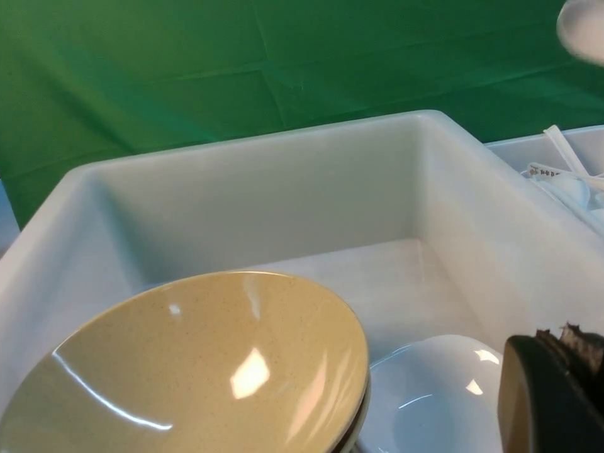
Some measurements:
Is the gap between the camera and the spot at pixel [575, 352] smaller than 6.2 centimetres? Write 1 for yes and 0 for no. 0
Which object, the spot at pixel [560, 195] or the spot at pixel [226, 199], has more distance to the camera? the spot at pixel [226, 199]
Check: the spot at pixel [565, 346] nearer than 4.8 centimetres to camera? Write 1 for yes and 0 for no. 0
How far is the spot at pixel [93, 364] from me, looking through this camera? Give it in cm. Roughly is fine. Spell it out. forty-one centimetres
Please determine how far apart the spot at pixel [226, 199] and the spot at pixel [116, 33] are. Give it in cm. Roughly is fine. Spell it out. twenty-one centimetres
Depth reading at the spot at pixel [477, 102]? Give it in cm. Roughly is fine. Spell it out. sixty-eight centimetres
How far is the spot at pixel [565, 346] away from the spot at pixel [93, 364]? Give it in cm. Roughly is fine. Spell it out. thirty-seven centimetres
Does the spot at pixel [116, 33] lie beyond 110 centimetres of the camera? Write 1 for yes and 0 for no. 0
